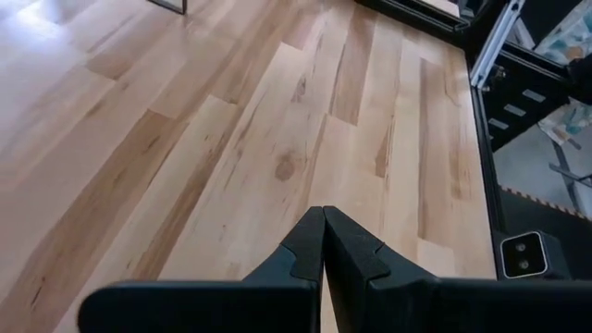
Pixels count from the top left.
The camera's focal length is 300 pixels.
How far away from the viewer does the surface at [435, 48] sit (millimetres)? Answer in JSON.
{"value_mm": 539}
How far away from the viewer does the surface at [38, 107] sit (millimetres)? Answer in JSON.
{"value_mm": 271}
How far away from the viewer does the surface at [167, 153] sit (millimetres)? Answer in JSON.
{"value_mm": 284}
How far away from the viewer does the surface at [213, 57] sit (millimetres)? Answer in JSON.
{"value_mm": 368}
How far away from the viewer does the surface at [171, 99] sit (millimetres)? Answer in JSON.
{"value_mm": 318}
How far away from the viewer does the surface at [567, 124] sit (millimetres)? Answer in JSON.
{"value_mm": 2165}
